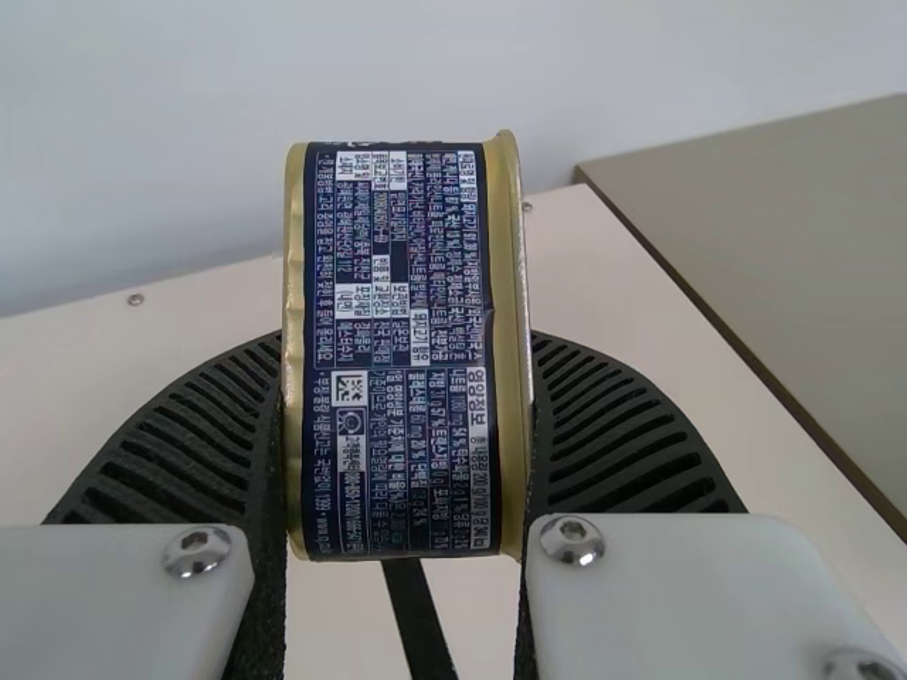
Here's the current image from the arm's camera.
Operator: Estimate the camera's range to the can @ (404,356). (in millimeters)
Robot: Depth: 101 mm.
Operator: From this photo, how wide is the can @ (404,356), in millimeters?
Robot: About 45 mm, judging by the image.
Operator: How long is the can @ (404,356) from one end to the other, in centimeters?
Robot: 7.7 cm, roughly.
